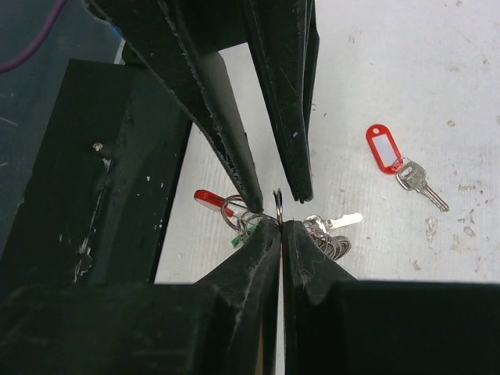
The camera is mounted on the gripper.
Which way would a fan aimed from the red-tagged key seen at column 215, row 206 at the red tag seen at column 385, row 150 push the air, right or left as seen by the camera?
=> Right.
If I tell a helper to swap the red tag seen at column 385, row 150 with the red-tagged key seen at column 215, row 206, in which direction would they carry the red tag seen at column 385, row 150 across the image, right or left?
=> Left.
